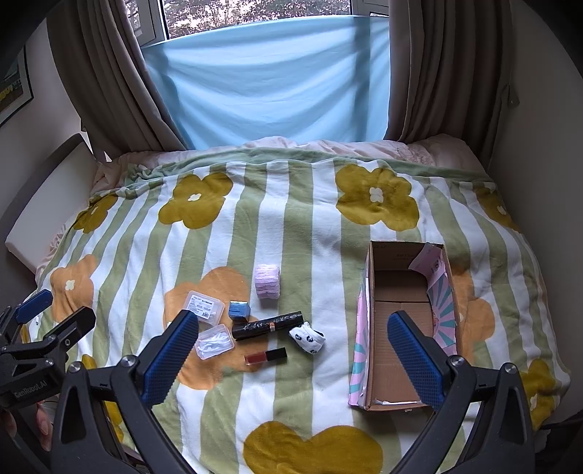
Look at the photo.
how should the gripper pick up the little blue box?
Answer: Grip it gently by two opposite sides so it doesn't get crushed.
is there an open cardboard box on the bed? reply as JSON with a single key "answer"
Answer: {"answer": "yes"}
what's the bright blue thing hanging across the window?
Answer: a blue sheet
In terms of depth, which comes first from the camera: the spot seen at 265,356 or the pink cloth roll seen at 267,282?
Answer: the spot seen at 265,356
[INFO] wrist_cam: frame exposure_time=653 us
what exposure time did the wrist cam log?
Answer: The wrist cam logged an exposure time of 653 us.
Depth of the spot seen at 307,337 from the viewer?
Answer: roughly 0.392 metres
